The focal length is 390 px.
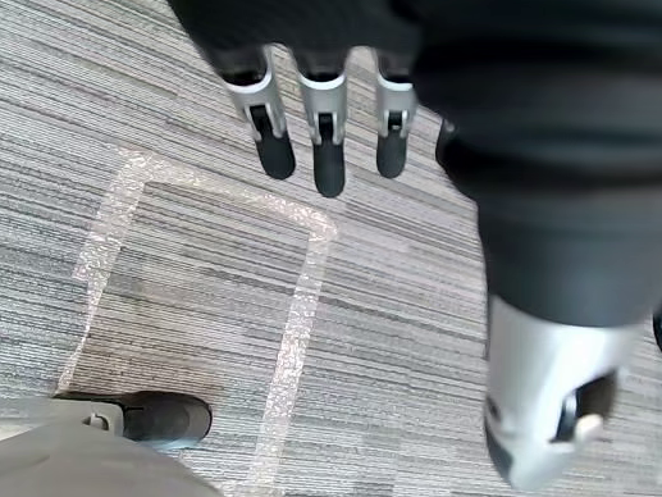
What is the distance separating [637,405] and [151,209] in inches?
40.66

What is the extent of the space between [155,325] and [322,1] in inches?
21.07

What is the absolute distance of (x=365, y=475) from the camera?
58.1 cm

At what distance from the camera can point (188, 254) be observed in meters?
0.554

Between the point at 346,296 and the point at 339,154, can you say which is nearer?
the point at 339,154

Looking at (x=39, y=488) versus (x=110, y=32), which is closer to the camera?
(x=39, y=488)

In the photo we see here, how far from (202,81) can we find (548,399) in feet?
2.133

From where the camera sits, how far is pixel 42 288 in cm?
49.9

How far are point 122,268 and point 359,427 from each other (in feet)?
1.322

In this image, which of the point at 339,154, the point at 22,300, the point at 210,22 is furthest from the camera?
the point at 22,300

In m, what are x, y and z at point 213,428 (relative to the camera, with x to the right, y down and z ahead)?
(-0.154, 0.238, 0.528)

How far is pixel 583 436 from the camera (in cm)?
6.4

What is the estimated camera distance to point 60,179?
0.525 metres

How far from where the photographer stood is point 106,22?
1.891ft

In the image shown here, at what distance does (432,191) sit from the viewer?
0.712 m

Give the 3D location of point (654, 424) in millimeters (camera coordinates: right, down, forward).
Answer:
(732, 398, 803)

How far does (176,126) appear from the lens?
0.580 meters

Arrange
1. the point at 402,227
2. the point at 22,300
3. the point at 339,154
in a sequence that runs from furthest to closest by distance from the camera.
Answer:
the point at 402,227, the point at 22,300, the point at 339,154

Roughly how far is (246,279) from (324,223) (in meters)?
0.151

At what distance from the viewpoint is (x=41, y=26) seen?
549 mm

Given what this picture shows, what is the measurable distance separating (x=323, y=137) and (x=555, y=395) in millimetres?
123

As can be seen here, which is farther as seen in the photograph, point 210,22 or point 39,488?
point 39,488

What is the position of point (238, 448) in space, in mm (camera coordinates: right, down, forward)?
(-122, 270, 533)
